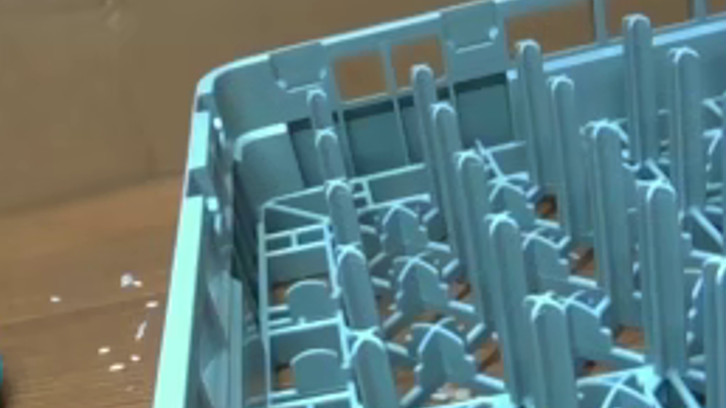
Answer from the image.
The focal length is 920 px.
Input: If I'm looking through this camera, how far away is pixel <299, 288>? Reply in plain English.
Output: The image puts pixel <299, 288> at a depth of 16.9 inches.
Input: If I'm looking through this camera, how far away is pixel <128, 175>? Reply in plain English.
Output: The image puts pixel <128, 175> at a depth of 25.2 inches.
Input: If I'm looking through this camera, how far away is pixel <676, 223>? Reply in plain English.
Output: The image puts pixel <676, 223> at a depth of 12.9 inches.
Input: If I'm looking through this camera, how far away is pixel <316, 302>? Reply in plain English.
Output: The image puts pixel <316, 302> at a depth of 16.9 inches.
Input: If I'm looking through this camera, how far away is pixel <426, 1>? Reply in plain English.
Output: The image puts pixel <426, 1> at a depth of 23.5 inches.
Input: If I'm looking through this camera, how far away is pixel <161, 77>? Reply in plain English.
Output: The image puts pixel <161, 77> at a depth of 23.9 inches.
